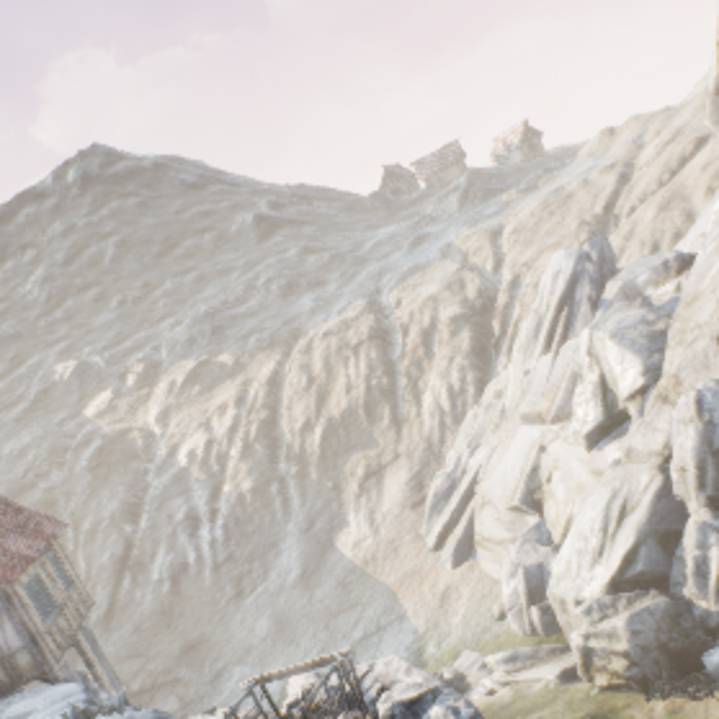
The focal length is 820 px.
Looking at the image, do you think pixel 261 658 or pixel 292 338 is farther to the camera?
pixel 292 338

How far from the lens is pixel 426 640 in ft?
116

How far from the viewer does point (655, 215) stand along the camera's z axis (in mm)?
50903

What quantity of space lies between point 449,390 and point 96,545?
85.0 feet

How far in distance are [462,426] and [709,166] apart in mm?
21174

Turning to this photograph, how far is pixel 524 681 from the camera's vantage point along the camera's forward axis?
28.2m

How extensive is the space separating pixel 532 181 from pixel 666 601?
62837mm

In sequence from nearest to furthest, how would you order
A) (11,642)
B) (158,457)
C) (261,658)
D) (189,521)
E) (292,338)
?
(11,642)
(261,658)
(189,521)
(158,457)
(292,338)

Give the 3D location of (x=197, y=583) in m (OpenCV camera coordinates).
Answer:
(-9.79, 13.69, 48.02)

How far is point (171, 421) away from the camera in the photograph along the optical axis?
67485 millimetres

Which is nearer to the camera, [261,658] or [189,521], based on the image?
[261,658]

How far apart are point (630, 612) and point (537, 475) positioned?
1204cm

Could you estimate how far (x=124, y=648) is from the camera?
44.9 meters

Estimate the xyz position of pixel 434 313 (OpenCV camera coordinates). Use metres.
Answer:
(5.33, -2.86, 60.43)

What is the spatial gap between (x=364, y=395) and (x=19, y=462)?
32.6m

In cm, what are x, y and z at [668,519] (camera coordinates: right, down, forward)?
(1049, 556, 2764)

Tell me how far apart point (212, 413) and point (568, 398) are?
34747mm

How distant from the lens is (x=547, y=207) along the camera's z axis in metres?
66.7

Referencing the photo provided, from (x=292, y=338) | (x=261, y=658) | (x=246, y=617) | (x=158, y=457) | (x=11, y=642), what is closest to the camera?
(x=11, y=642)

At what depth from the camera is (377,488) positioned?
161ft

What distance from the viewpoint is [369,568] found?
142ft

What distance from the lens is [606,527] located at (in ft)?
96.2

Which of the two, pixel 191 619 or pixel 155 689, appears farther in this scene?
pixel 191 619
